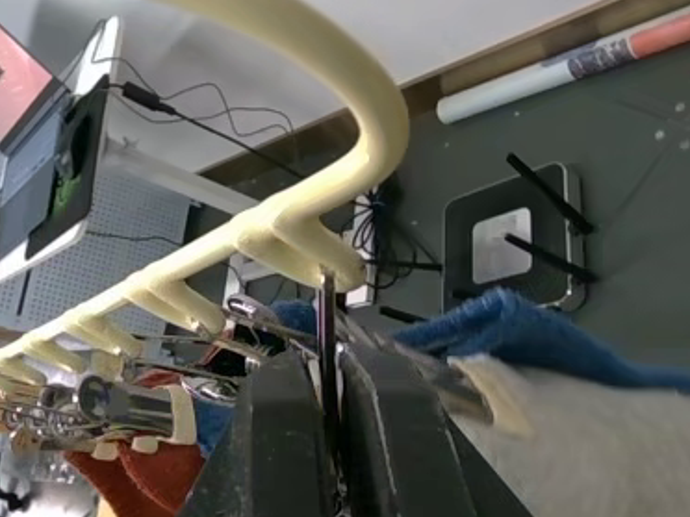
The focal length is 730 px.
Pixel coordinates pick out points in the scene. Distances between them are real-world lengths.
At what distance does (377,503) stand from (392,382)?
0.02 metres

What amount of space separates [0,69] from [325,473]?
1.44 meters

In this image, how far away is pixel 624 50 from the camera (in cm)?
116.1

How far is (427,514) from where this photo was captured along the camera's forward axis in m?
0.07

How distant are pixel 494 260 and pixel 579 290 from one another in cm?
13.3

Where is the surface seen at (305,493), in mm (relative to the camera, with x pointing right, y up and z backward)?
(-4, -22, -66)

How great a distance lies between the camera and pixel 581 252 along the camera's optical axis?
1.12 metres

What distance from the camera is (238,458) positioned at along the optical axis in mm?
71

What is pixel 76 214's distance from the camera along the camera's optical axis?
107.7cm

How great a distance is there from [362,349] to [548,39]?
1248 mm

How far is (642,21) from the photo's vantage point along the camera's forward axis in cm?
117.4

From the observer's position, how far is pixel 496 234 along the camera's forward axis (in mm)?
1165

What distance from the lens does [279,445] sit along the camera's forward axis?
0.235ft

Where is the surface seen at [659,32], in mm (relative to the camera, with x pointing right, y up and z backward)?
(460, 333, -1129)

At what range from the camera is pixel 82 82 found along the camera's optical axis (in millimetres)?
1219

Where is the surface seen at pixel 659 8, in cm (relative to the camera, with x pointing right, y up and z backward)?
(46.5, 37.2, -114.4)

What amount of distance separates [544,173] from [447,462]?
1.16 metres
